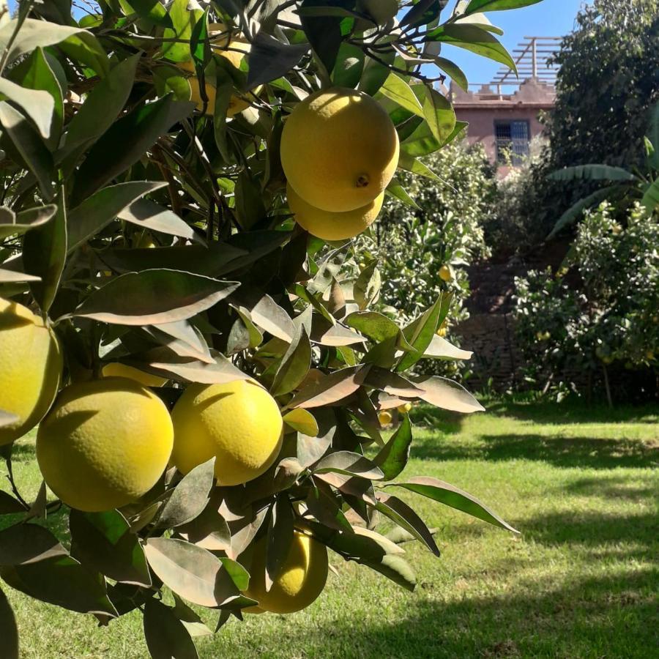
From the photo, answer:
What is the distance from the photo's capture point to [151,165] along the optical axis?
710 mm

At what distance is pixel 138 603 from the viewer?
1.93 ft

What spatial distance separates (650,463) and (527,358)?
3.62 metres

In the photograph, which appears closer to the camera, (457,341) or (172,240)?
(172,240)

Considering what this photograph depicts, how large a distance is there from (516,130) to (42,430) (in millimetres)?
16868

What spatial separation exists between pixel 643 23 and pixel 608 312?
5.95 m

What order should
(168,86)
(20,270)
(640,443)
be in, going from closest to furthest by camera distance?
(20,270) → (168,86) → (640,443)

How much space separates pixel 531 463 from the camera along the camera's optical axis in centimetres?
530

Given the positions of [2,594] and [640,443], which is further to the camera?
[640,443]

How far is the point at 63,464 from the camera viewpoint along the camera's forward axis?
15.5 inches

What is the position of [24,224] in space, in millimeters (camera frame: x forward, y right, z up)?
(351, -150, 52)

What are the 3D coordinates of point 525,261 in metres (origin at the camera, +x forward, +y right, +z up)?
(11.25, 3.10, 1.07)

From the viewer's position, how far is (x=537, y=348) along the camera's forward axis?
340 inches

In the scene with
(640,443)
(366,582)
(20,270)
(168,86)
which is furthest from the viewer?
(640,443)

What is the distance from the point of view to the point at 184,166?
60 centimetres

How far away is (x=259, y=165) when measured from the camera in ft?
2.23

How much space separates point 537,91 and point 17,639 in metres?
17.3

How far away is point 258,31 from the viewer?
53cm

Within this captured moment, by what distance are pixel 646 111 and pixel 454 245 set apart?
263 inches

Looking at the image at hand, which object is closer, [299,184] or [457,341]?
[299,184]

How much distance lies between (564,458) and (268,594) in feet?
17.5

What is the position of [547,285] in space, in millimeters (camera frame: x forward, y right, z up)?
(8016, 2456, 499)

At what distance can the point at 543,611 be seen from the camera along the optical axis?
2.79m
